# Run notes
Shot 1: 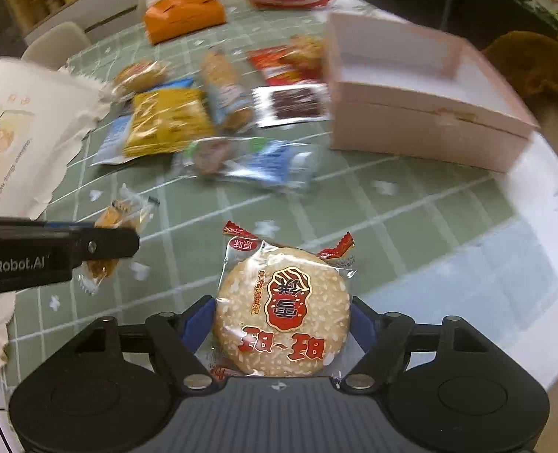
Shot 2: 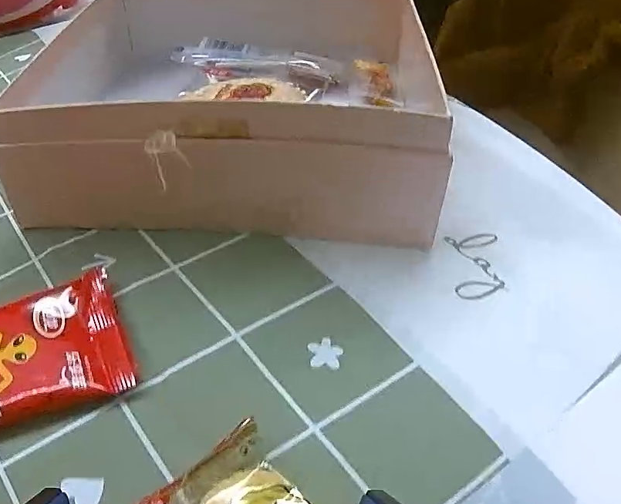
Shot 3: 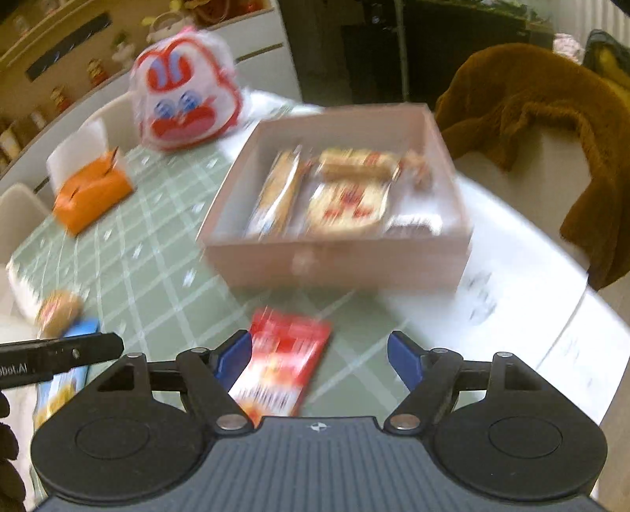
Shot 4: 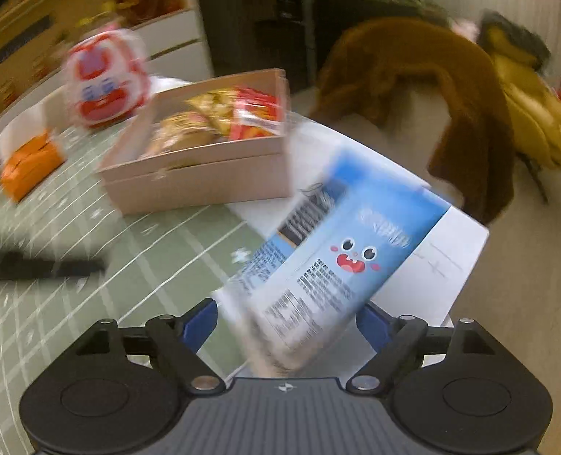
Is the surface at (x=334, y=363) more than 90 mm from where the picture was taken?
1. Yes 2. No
1.

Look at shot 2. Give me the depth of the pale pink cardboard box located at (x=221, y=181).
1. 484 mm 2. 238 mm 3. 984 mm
2.

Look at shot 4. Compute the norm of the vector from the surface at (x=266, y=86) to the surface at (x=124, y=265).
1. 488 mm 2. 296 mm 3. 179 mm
2.

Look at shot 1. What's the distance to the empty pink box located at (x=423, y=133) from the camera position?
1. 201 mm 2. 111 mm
1.

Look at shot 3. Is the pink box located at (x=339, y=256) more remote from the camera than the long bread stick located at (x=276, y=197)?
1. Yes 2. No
2.

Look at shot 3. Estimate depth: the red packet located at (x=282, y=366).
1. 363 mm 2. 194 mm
2.

